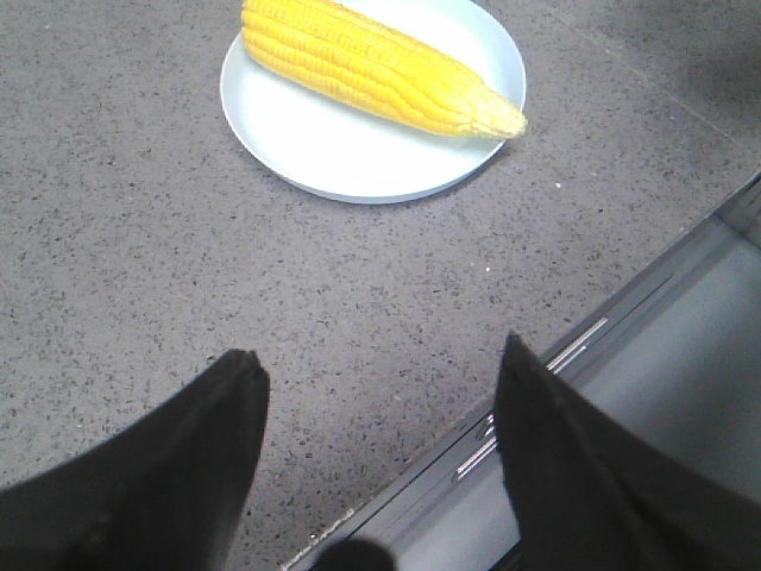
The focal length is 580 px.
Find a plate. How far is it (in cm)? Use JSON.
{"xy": [341, 154], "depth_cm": 34.5}
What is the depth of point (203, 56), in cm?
39.3
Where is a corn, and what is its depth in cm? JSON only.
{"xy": [321, 44], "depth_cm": 33.3}
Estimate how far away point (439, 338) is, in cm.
29.2
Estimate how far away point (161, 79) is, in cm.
38.2
